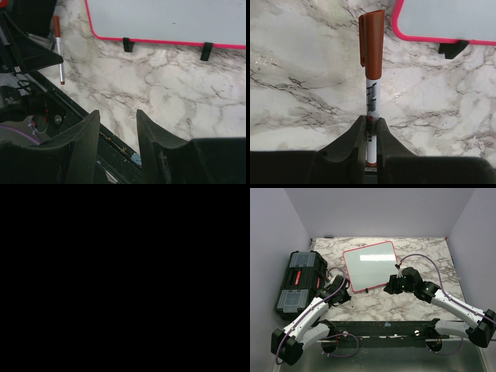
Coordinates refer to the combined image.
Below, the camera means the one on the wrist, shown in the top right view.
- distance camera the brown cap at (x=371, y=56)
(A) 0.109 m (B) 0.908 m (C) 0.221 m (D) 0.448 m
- A
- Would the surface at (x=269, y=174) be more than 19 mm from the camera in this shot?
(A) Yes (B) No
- A
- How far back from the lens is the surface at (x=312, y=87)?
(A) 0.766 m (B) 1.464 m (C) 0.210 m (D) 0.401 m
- C
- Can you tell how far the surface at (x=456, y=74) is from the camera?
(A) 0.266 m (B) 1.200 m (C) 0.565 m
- A
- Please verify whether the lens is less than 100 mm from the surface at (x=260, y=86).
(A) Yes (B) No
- B
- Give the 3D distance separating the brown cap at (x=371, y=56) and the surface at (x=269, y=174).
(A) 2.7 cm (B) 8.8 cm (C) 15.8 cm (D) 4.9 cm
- B
